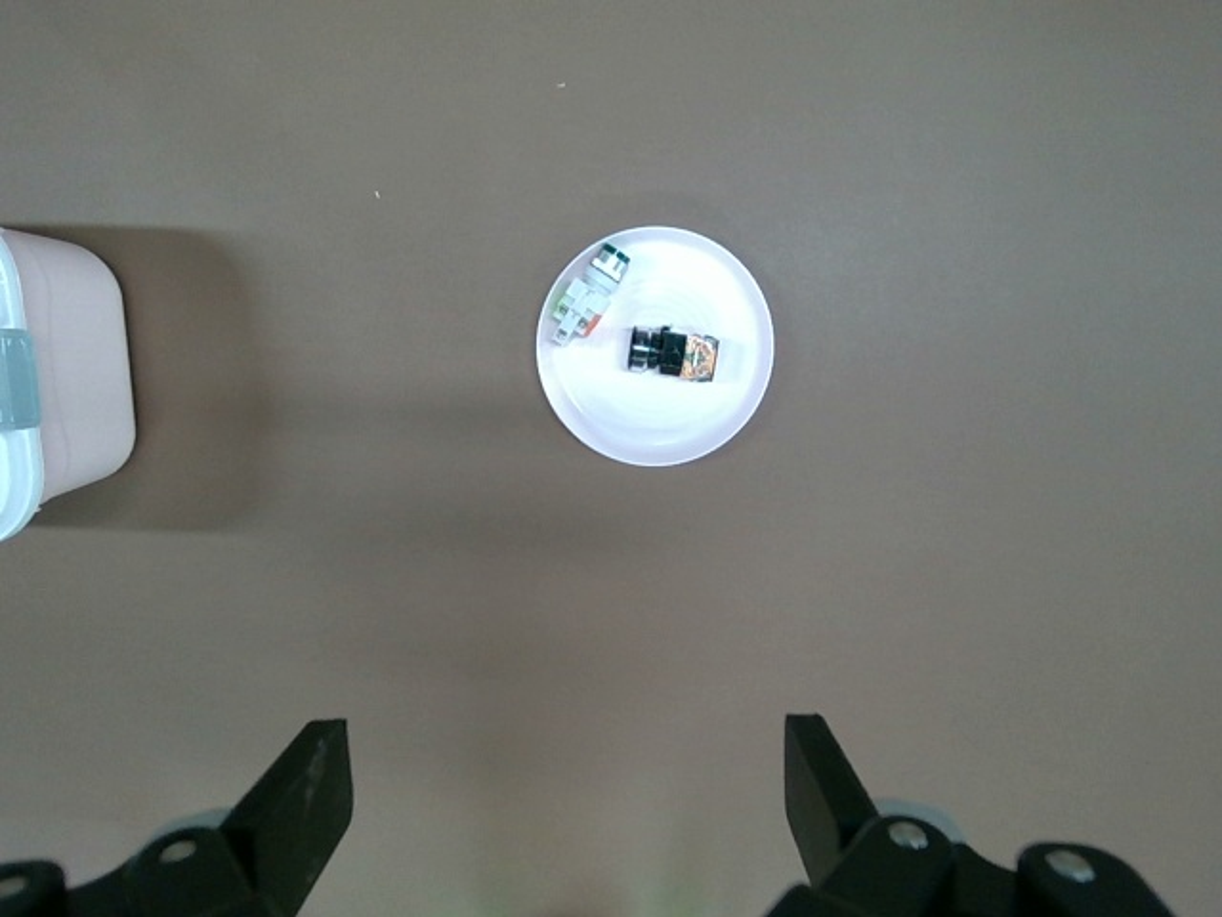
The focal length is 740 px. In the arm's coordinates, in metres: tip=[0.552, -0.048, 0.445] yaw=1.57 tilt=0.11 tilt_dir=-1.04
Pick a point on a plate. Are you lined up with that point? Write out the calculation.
Plate: at (642, 419)
Where the gripper would land: (648, 441)
Offset right in the picture ~ -0.005 m
Offset up in the picture ~ 0.017 m
Picture right, in the arm's axes = (cos(yaw), sin(yaw)) = (cos(1.57), sin(1.57)) = (0.001, 1.000)
Picture up, in the arm's axes = (-sin(yaw), cos(yaw)) = (-1.000, 0.001)
Move = offset right * picture right + offset up * picture up = -0.005 * (0.001, 1.000) + 0.017 * (-1.000, 0.001) = (-0.017, -0.005) m
Target = tip + move = (0.552, -0.048) + (-0.017, -0.005) = (0.535, -0.053) m
Length of the move = sqrt((-0.017)**2 + (-0.005)**2) = 0.018 m
Lined up (within 0.02 m)? 0.018 < 0.02, so yes
